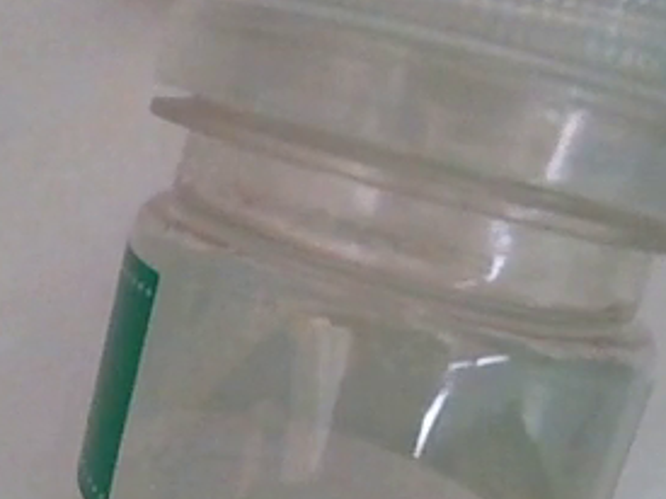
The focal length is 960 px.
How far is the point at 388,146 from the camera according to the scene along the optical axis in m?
0.156

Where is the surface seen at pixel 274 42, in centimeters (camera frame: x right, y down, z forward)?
(-1.0, -3.3, 15.6)

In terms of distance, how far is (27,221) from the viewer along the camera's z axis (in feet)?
0.579

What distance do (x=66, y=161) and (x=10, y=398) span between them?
0.153 feet

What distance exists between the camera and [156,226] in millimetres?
168

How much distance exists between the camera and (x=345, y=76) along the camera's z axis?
154 millimetres

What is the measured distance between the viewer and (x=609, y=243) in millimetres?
184

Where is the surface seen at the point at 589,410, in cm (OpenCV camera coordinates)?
(4.7, 3.0, 18.1)

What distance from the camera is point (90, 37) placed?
0.178 m

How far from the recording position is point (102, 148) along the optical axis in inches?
6.99

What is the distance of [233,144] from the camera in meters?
0.161

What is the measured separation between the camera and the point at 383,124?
0.156 metres

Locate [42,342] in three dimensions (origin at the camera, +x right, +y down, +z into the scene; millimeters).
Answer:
(-55, 18, 176)
